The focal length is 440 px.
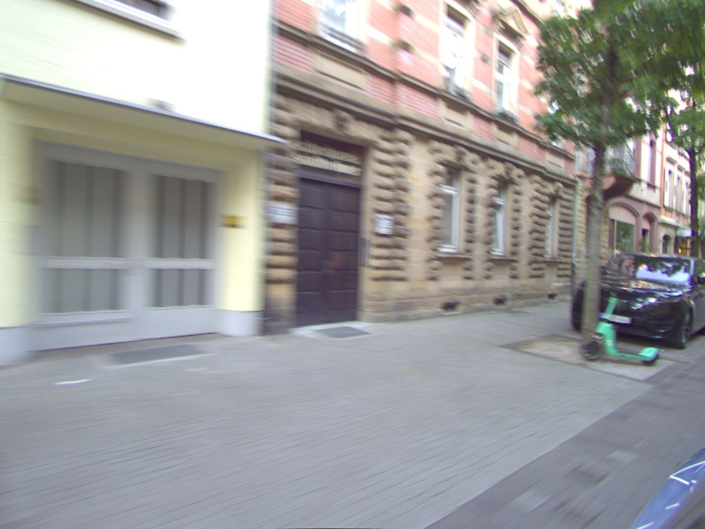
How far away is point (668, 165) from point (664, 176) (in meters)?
0.68

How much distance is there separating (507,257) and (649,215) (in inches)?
626

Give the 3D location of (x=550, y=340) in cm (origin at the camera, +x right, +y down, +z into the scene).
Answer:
(370, 136, 841)

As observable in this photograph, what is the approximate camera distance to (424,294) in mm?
9784

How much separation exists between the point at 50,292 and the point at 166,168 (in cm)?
225

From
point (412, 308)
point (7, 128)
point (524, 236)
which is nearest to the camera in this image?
point (7, 128)

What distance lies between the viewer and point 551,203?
613 inches

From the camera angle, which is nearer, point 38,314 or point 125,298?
point 38,314

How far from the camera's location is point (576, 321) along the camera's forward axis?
32.4ft

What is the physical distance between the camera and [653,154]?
920 inches

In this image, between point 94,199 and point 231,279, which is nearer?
point 94,199

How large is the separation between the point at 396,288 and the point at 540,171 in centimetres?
751

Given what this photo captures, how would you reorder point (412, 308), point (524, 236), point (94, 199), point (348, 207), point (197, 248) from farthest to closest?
point (524, 236) → point (412, 308) → point (348, 207) → point (197, 248) → point (94, 199)

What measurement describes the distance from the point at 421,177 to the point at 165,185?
5.46 m

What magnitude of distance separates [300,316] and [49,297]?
12.8 feet

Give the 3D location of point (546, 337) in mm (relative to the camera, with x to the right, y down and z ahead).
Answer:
(3680, 1329, 8515)

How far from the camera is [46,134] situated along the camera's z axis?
5.21 m

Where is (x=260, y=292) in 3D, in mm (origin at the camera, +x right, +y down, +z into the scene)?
(-1505, 439, 7057)

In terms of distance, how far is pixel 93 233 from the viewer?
576 centimetres

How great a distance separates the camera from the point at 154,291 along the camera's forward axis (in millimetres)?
6375

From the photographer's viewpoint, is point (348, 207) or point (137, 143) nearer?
point (137, 143)

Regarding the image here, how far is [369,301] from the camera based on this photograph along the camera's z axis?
895 cm

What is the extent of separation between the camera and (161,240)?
21.0 feet
